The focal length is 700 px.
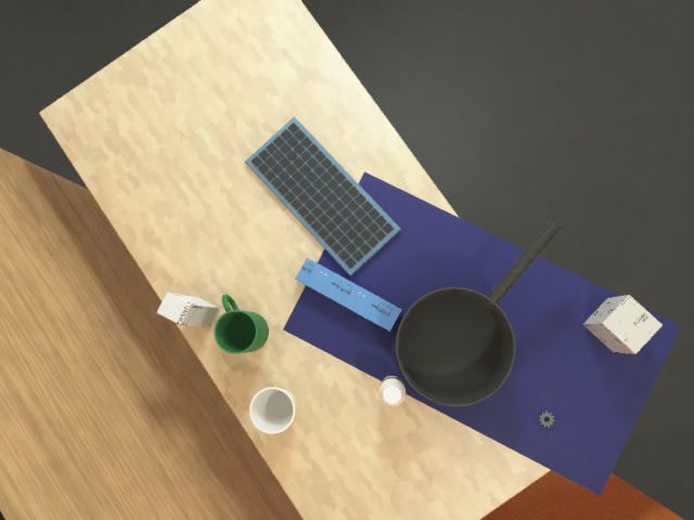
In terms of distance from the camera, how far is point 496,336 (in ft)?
4.18

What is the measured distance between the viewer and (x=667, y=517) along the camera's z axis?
4.218 ft

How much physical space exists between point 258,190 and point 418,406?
50.8 centimetres

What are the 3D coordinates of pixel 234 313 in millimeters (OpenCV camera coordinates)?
(-202, 97, 1252)

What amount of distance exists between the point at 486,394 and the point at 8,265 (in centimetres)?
81.2

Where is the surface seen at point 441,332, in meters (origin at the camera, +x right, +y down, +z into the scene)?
(0.175, 0.133, 1.283)

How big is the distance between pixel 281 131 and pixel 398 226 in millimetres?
291

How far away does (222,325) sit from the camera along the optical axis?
4.093ft

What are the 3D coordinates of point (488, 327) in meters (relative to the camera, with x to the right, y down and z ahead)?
(0.260, 0.124, 1.278)

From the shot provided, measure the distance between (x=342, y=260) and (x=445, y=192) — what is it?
86.7 cm

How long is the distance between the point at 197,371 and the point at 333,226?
0.62 m

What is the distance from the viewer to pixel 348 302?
126.9 cm

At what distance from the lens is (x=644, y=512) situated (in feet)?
4.46

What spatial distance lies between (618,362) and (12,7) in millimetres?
2111

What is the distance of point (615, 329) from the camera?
45.21 inches

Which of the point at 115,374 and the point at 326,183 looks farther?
the point at 326,183

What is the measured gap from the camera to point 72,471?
35.82 inches

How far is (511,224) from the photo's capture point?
2.06m

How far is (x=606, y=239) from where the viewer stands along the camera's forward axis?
2037mm
